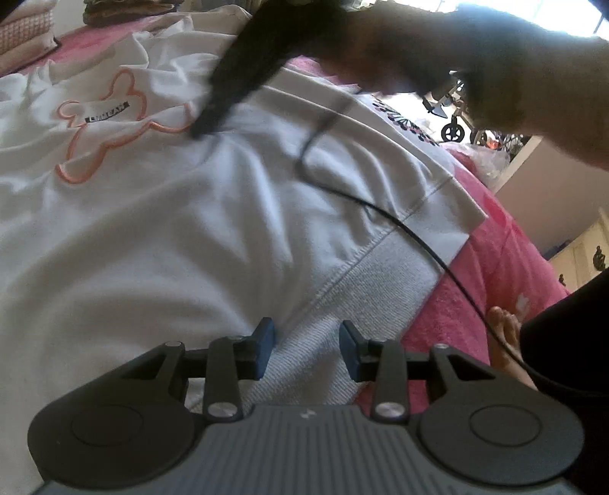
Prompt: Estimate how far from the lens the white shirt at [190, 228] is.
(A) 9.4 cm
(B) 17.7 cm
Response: B

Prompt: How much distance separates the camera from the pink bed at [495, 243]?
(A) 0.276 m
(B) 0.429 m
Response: A

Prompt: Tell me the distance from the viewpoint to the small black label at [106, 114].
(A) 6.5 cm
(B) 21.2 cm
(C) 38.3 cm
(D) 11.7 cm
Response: B

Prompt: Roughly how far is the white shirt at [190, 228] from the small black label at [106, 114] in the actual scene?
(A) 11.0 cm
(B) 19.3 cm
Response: B

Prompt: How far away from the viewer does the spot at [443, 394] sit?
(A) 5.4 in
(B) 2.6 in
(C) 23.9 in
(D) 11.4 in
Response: B

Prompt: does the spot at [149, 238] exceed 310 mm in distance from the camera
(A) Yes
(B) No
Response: B

